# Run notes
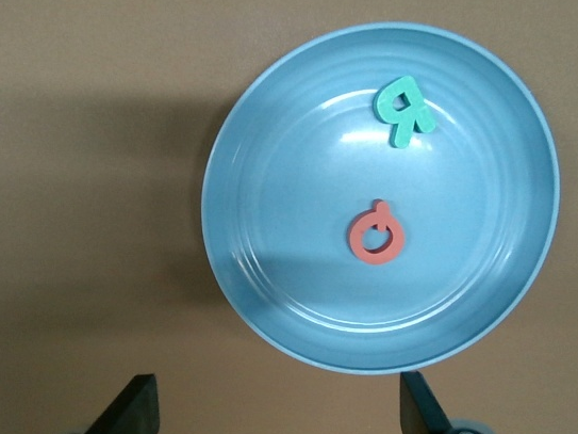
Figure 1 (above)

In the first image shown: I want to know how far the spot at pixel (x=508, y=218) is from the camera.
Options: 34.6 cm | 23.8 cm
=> 23.8 cm
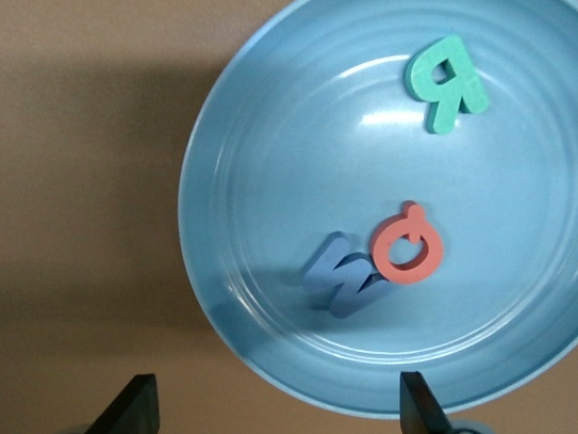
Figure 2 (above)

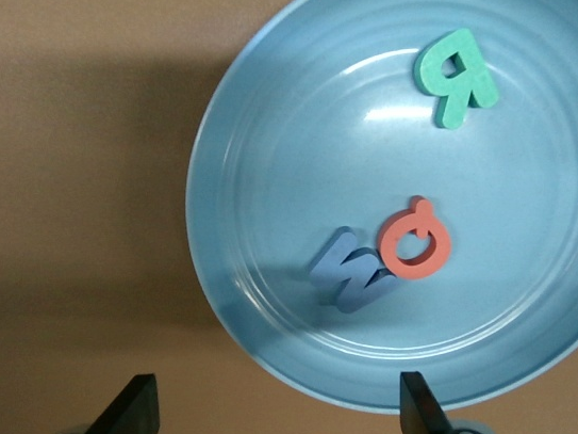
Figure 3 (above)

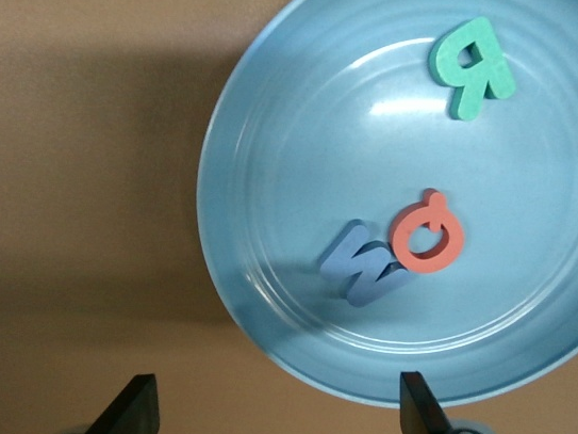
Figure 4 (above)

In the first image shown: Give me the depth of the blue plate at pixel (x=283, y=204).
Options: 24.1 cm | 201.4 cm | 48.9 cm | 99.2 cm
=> 24.1 cm
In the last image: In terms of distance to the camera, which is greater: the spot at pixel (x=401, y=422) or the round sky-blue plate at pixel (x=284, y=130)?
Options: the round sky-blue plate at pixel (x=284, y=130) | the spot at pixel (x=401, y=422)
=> the round sky-blue plate at pixel (x=284, y=130)
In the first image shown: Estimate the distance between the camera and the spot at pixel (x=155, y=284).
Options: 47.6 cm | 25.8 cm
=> 25.8 cm
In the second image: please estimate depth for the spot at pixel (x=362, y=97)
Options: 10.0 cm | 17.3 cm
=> 17.3 cm
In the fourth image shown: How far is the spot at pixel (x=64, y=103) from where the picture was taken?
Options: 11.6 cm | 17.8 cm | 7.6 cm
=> 17.8 cm
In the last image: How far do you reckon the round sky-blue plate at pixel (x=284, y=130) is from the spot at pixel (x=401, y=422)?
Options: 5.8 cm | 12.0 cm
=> 12.0 cm
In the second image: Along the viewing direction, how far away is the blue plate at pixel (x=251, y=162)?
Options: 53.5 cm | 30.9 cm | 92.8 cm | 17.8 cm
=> 17.8 cm
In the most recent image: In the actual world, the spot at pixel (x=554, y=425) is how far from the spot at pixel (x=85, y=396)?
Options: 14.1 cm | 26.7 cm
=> 26.7 cm
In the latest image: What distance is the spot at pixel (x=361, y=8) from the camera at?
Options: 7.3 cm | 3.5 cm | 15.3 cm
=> 15.3 cm
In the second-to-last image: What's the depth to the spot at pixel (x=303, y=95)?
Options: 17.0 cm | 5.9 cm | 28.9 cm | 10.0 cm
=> 17.0 cm
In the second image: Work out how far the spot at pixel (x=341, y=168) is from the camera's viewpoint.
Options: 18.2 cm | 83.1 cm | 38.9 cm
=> 18.2 cm
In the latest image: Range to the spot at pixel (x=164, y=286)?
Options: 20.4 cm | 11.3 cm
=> 20.4 cm
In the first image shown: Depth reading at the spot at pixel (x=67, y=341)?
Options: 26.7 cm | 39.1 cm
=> 26.7 cm
